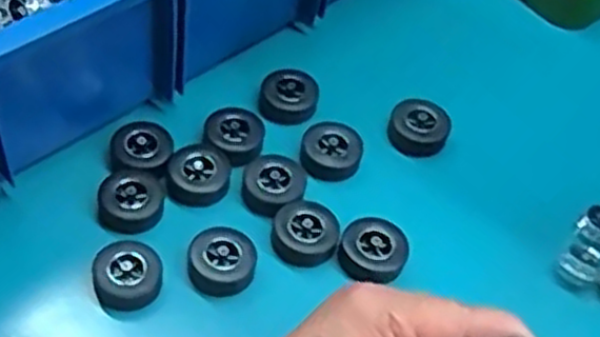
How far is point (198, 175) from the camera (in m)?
0.463
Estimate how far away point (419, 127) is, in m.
0.495
